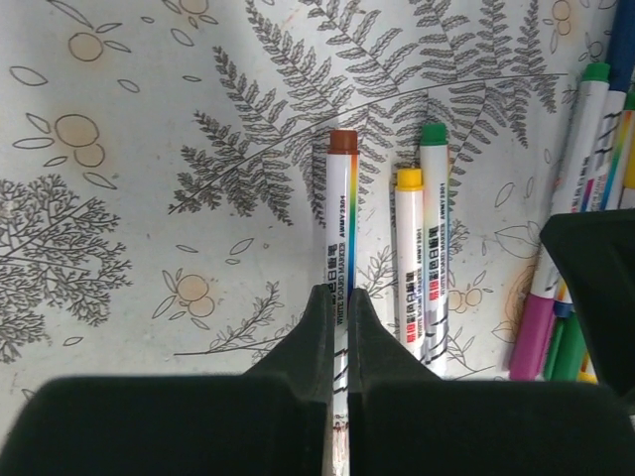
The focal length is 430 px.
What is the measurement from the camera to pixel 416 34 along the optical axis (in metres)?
0.151

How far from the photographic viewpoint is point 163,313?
0.150m

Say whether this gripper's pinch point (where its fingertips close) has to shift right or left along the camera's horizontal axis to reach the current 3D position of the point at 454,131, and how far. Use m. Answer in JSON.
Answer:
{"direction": "right", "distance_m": 0.043}

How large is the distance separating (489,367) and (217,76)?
16.7 centimetres

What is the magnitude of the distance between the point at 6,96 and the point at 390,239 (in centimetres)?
12.8

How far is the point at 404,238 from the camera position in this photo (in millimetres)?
158

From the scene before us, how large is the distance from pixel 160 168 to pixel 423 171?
9.0 centimetres

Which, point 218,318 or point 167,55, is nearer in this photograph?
point 167,55

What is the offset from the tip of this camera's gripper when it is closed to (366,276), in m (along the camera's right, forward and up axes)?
(0.009, 0.017, 0.005)

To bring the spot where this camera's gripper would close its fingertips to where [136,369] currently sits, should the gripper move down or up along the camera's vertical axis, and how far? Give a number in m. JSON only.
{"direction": "down", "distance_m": 0.025}

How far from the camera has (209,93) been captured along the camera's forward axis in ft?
0.456

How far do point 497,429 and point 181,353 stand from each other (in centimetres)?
14.1

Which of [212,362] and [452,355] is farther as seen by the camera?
[452,355]

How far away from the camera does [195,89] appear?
138 millimetres

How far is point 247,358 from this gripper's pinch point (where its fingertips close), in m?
0.045

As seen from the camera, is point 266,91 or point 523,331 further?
point 523,331

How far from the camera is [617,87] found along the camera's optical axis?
0.166m

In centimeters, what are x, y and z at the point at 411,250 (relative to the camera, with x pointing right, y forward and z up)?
(3.5, 15.8, -0.5)

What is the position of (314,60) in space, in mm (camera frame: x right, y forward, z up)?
(-1, 144, 60)

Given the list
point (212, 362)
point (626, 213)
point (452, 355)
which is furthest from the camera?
point (452, 355)

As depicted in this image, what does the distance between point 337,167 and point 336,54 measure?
0.136 ft

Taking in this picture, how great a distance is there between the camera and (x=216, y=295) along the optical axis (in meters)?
0.153

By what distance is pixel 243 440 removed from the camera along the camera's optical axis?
0.032 m

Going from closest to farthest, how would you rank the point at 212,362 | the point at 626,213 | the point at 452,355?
the point at 626,213 → the point at 212,362 → the point at 452,355

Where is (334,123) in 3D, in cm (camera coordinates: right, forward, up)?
(0.6, 15.0, 4.0)

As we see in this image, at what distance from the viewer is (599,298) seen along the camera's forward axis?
139 millimetres
